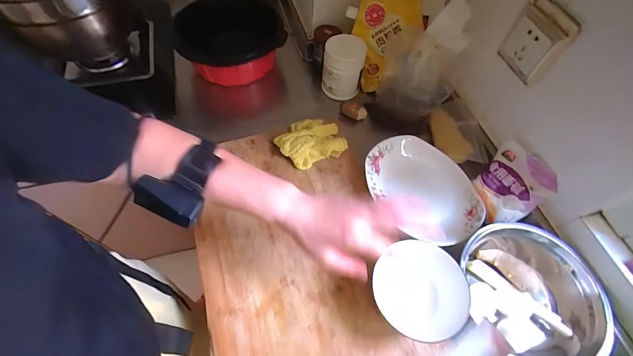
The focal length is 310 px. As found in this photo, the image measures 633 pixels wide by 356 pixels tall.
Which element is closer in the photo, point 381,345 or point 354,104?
point 381,345

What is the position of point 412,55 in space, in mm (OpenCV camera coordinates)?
(183, -234, 587)

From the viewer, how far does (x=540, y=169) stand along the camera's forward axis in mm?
518

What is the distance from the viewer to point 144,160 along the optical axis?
32.7 cm

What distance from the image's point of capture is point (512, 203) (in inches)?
20.56

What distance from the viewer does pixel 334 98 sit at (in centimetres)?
70.6

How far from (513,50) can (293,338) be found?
56.8 centimetres

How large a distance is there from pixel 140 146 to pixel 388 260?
34.0 centimetres

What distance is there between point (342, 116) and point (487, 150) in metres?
0.304

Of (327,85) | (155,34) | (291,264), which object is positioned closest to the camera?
(291,264)

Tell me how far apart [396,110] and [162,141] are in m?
0.477

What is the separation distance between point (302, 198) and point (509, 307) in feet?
1.260

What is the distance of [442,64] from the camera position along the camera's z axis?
0.560m

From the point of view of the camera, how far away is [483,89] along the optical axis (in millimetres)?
669

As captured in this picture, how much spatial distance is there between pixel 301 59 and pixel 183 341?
2.044 ft

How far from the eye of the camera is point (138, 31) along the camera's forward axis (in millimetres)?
756

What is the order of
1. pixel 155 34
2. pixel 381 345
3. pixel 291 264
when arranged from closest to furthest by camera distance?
pixel 381 345
pixel 291 264
pixel 155 34

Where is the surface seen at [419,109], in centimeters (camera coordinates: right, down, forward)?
(21.2, -14.1, 63.3)

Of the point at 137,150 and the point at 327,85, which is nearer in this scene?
the point at 137,150

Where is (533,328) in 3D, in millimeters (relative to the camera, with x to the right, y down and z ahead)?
(324, 224, 460)

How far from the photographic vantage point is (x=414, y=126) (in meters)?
0.671

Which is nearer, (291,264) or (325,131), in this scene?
(291,264)

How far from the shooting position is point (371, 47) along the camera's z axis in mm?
677
